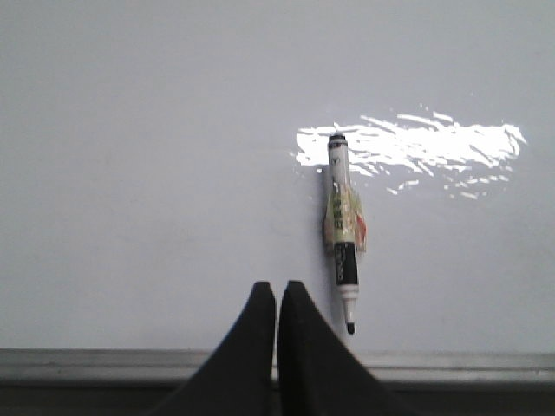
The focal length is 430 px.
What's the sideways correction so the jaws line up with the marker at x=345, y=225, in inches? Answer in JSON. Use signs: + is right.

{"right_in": 1.9}

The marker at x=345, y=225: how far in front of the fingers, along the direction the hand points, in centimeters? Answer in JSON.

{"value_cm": 16.7}

